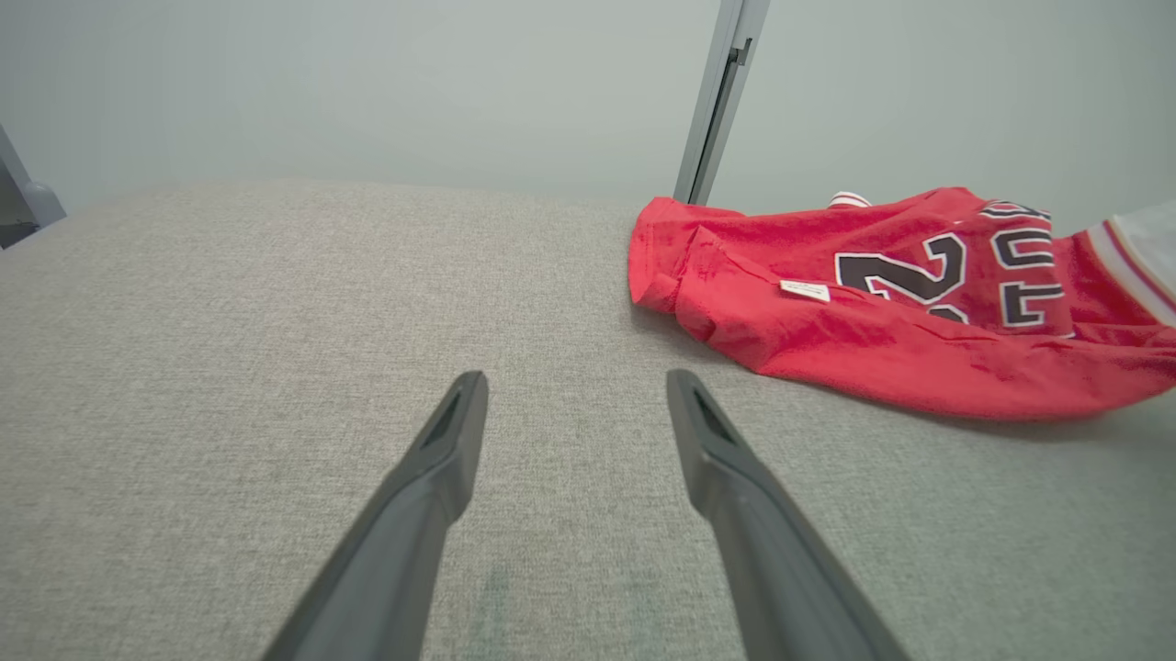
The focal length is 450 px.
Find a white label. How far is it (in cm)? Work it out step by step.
Pixel: (810, 290)
Endpoints: (780, 282), (830, 294)
Apparent size = √((830 − 780)² + (294 − 282)²) = 51 px
Real size ≈ 2.8 cm
Distance = focal length × real size / apparent size = 450 × 2.8 / 51 = 24.7 cm
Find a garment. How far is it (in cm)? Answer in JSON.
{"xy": [916, 301], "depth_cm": 27.6}
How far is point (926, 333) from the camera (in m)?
0.249
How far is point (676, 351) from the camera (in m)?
0.244
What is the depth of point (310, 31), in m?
0.547
